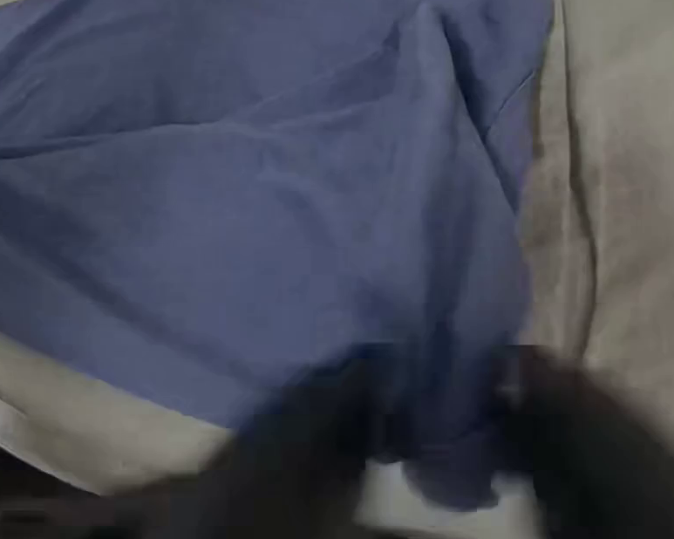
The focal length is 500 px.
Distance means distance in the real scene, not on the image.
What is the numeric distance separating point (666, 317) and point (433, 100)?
0.125 metres

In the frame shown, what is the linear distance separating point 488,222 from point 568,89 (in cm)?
8.1

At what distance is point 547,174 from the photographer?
0.617ft

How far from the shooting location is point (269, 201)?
20.4 centimetres

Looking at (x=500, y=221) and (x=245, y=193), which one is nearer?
(x=500, y=221)

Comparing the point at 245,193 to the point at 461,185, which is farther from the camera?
the point at 245,193

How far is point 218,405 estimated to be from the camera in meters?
0.193

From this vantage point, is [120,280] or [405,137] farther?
[120,280]

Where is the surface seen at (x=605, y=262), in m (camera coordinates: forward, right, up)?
(0.172, 0.102, -0.001)

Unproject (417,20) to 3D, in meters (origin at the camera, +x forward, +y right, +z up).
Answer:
(0.201, 0.034, 0.111)

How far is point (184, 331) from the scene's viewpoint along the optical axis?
0.669 ft

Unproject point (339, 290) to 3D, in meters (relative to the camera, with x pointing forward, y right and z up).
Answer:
(0.184, 0.001, -0.008)

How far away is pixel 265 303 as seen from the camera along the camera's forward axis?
0.638 ft

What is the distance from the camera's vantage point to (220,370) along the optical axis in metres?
0.195

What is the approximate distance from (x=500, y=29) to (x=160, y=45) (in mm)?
198

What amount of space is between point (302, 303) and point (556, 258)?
0.099m

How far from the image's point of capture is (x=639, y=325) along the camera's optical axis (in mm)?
162

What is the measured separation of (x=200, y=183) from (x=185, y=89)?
0.222ft

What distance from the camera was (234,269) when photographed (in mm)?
203

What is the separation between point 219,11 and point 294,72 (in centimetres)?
8.0

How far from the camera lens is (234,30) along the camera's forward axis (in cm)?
25.3
